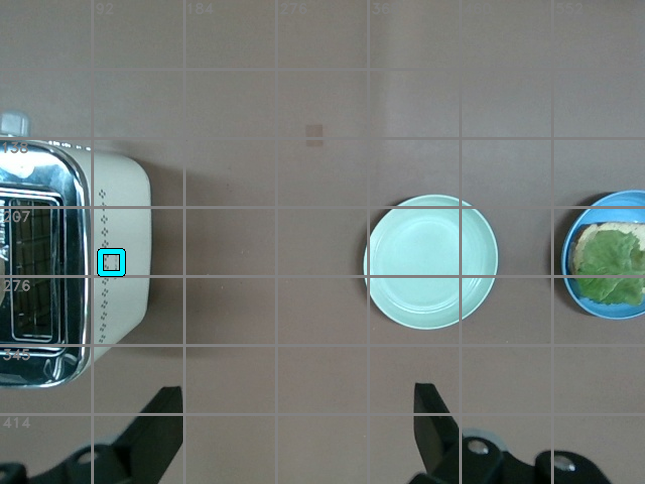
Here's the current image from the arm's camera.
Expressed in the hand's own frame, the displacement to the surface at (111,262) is 22.3 centimeters to the left, 2.2 centimeters up and 26.0 centimeters forward.
